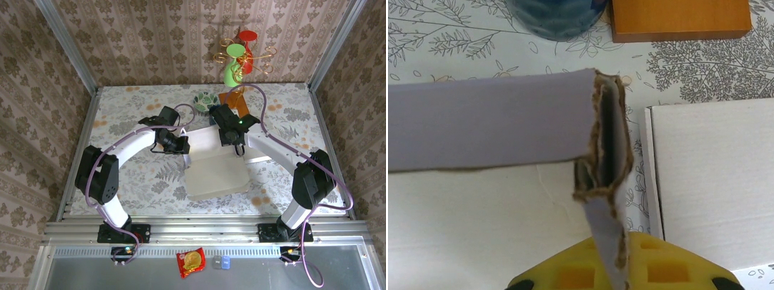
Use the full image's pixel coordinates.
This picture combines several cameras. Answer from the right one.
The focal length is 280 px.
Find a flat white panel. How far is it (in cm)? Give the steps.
Pixel: (745, 177)
Endpoints: (742, 101), (753, 266)
Size in the image = sqrt((753 - 742)**2 + (266 - 101)**2) = 165 px
True size ~ 12.7 cm
Distance = focal length * true size / size in the image = 280 * 12.7 / 165 = 21.6 cm
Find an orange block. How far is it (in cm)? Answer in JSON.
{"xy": [677, 2], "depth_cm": 23.1}
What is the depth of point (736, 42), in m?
0.256
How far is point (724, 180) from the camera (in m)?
0.211
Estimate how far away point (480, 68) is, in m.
0.220
